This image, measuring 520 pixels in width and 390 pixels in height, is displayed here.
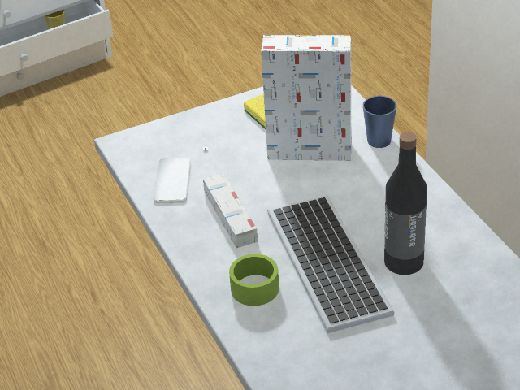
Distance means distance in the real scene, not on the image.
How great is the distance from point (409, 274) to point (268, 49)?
0.530 meters

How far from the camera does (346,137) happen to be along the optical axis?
8.396 feet

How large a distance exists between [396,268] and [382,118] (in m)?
0.391

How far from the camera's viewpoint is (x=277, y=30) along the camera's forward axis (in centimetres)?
477.6

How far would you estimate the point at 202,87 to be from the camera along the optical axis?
450.0 centimetres

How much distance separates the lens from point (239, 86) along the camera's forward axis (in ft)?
14.735

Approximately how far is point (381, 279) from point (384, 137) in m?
0.409

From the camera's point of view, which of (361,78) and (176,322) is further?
(361,78)

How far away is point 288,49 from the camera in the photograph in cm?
243.8

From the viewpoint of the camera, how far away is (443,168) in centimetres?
315.3

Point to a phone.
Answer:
(172,180)

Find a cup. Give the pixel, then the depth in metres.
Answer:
(379,120), 2.569 metres

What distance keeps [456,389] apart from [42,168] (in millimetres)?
2381

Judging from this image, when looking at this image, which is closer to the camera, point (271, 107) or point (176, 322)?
point (271, 107)

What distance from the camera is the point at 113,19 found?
490.1cm

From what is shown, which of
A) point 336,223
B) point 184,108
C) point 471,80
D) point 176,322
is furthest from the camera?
point 184,108

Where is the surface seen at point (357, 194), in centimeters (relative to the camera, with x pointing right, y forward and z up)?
(20.2, 251.0, 0.1)

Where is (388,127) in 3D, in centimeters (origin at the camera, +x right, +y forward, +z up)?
(27.4, 259.2, 14.3)

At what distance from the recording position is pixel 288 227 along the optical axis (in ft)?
7.926
